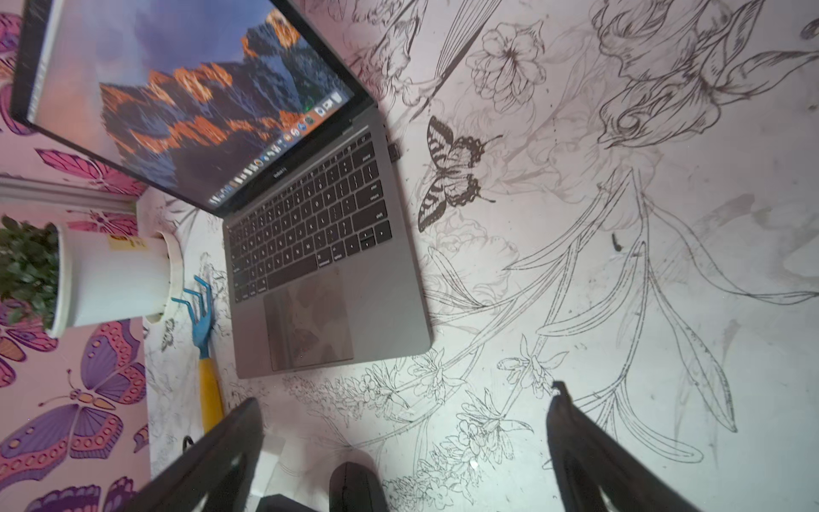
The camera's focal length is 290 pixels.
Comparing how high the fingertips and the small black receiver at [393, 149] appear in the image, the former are lower.
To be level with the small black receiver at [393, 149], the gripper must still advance 21.1 centimetres.
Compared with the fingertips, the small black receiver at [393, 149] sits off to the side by 1.1 centimetres to the left.
